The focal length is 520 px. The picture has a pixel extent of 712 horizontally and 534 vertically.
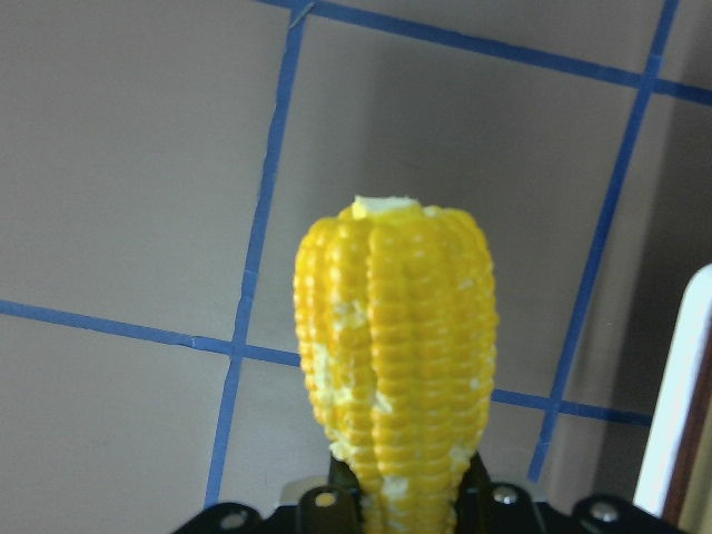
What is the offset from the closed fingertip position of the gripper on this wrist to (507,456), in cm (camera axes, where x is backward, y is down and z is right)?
(-24.2, 8.9, 10.4)

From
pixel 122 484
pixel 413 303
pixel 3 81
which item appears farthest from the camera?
pixel 122 484

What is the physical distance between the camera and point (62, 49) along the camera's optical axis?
341mm

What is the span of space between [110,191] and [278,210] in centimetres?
11.7

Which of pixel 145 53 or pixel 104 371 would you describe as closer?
pixel 145 53

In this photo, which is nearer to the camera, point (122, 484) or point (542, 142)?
point (542, 142)

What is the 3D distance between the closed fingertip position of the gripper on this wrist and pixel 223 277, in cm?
24.4

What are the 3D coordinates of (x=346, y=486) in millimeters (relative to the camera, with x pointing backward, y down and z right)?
(-117, 49, -3)

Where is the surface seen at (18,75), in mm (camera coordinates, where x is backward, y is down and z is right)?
(-342, -130, -227)

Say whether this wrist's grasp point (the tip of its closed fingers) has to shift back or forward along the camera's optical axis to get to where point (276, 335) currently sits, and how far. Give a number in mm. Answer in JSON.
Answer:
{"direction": "forward", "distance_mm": 219}

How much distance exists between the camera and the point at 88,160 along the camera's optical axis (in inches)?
13.95

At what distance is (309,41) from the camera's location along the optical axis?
13.59 inches

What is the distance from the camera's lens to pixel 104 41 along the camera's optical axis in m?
0.34

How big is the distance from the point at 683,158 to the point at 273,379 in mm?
338

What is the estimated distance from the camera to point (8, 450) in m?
0.39

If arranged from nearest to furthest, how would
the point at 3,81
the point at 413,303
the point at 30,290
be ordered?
the point at 413,303, the point at 3,81, the point at 30,290

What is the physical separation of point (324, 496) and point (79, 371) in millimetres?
334

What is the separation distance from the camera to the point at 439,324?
0.363 feet

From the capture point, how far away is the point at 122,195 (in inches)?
14.16

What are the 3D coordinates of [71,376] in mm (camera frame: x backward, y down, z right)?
(-381, 79, -212)

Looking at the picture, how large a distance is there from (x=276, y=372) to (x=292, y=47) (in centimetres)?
23.0

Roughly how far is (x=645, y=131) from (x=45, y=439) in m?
0.49

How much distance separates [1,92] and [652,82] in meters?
0.44

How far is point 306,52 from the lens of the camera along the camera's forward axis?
1.136ft

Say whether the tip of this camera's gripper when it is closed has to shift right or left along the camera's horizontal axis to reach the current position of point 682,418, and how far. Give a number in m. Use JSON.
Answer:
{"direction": "right", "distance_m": 0.142}

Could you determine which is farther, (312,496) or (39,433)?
(39,433)

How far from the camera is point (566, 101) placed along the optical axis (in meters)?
0.36
